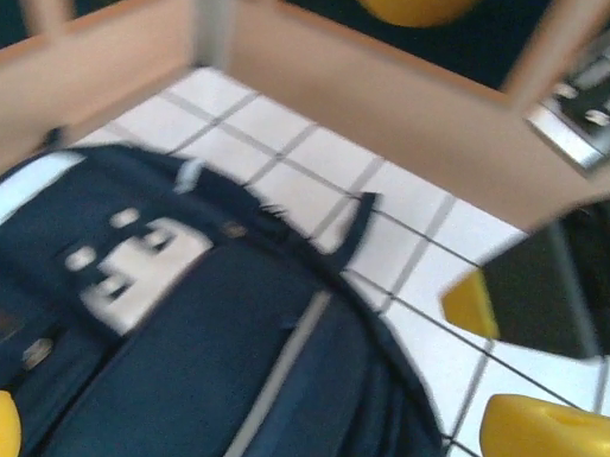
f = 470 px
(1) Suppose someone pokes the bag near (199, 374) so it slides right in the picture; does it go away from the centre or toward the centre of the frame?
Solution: toward the centre
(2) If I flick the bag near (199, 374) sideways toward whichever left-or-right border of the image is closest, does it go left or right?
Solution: left
